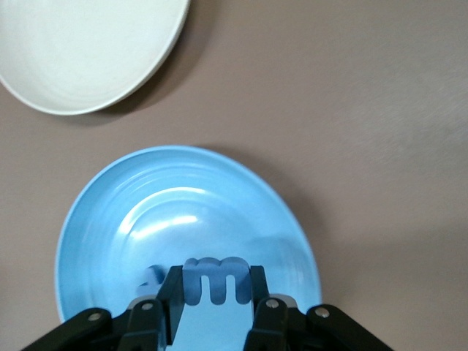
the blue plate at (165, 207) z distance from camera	224 mm.
